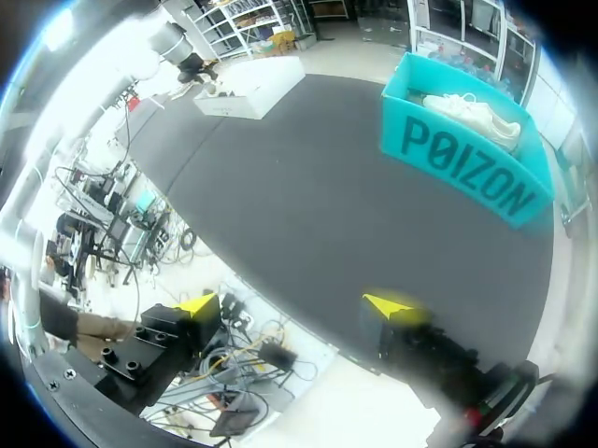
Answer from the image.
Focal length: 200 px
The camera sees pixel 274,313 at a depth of 0.989 metres.
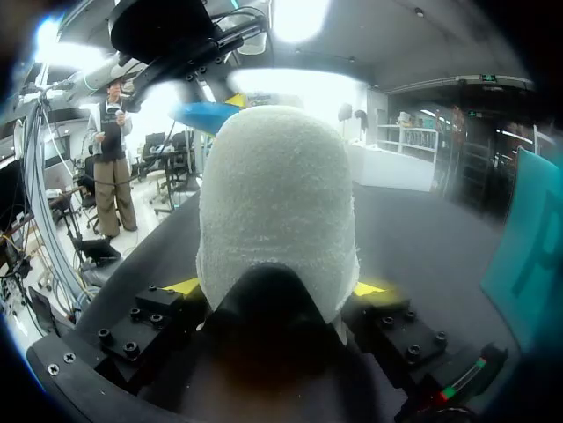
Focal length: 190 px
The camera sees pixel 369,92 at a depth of 3.855 metres.
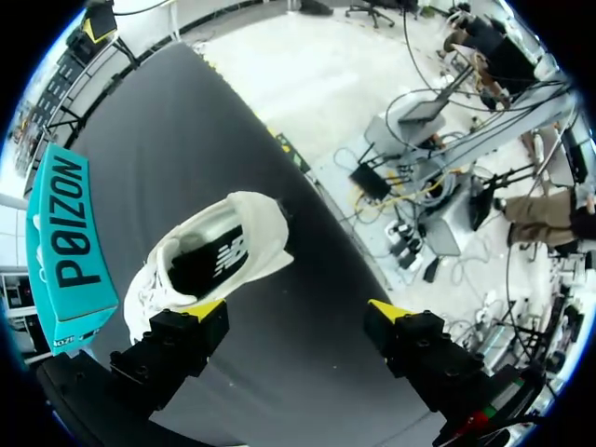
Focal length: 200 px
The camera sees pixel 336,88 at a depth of 1.087 metres.
